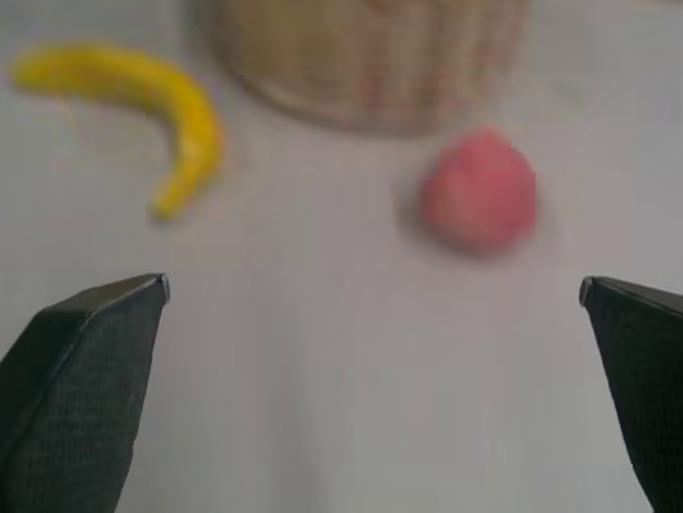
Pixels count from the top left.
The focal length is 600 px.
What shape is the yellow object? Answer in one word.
Curved
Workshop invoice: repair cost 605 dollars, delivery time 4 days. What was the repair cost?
605 dollars
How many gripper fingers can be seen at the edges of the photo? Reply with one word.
Two
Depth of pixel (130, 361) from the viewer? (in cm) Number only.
9
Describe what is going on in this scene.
A gripper with two dark fingers is open above a pale, plain surface. Beyond it are a banana, a rounded pinkish-red object and the lower part of a tan woven-looking container, all rather blurry.
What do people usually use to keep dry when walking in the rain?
An umbrella or raincoat
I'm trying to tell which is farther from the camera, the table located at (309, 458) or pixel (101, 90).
pixel (101, 90)
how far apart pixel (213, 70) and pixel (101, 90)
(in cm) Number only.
7
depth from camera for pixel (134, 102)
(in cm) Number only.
35
